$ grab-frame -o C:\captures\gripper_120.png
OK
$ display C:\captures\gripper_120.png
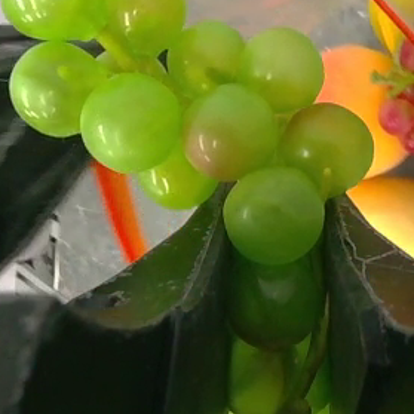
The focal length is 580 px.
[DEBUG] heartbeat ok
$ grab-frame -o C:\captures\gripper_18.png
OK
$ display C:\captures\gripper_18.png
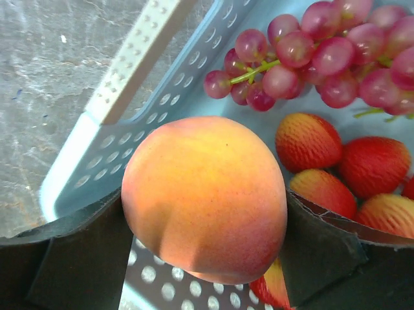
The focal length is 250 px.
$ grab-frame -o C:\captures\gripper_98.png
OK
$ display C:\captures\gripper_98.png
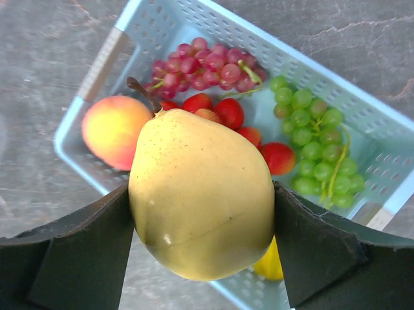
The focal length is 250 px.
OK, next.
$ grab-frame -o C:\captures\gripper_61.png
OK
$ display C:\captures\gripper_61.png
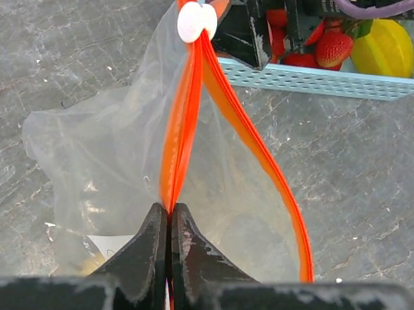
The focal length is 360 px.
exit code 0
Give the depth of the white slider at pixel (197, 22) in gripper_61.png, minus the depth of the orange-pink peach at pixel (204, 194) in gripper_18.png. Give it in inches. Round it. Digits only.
2
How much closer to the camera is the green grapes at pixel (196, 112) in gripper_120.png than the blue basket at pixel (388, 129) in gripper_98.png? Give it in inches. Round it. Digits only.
4
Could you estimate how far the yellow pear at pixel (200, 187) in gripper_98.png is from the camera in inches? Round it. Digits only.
4
